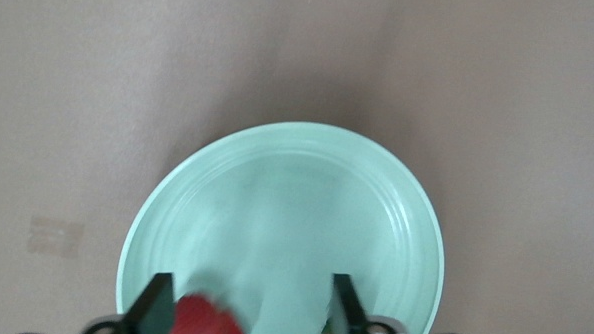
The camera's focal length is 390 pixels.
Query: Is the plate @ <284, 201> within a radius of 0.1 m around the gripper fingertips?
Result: yes
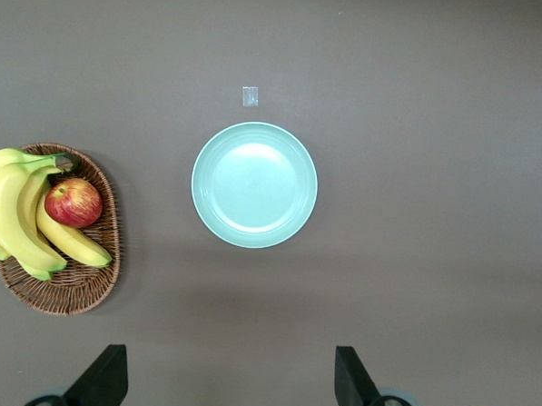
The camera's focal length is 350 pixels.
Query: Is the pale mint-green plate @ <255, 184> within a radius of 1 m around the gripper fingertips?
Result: yes
